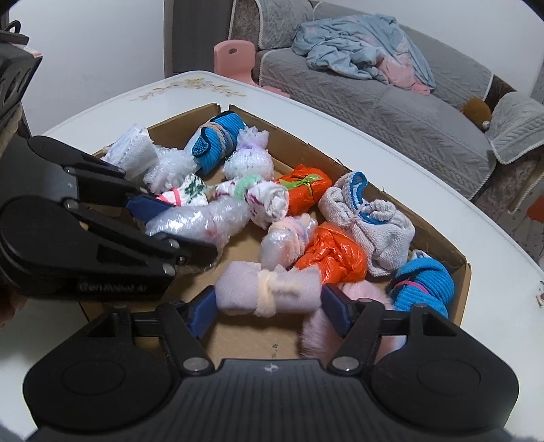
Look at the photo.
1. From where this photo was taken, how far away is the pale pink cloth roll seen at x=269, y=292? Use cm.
Around 11.7 centimeters.
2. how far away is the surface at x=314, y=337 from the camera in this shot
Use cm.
The surface at x=314, y=337 sits about 11.8 centimeters away.
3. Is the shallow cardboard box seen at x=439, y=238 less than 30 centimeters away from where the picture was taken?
Yes.
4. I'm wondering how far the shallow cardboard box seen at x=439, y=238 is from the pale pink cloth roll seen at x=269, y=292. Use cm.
It's about 13.5 centimeters.
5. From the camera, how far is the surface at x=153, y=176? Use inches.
6.3 inches from the camera.
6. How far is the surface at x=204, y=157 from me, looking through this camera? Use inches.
I'd estimate 7.5 inches.
